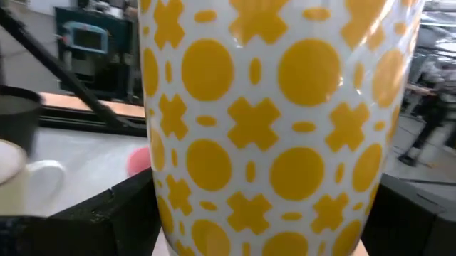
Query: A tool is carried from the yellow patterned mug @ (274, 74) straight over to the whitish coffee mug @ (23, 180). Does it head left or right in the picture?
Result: Left.
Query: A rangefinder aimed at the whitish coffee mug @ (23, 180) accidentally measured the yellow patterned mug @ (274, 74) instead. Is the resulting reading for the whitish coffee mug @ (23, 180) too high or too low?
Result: Too low.
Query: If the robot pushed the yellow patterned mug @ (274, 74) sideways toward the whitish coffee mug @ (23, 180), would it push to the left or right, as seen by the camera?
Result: Left.
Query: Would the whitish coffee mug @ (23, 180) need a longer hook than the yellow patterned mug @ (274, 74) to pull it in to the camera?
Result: Yes.
